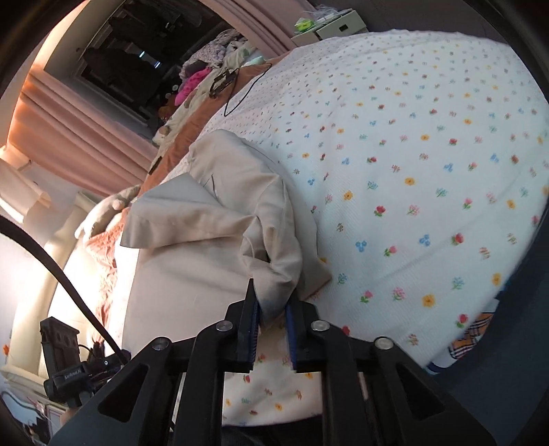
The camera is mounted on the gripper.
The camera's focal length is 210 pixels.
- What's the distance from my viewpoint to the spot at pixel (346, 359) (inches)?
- 2.4 in.
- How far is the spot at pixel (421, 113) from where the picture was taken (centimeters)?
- 16.0 cm.
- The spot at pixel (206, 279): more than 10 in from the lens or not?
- No.
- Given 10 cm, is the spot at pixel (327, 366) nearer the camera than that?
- Yes.
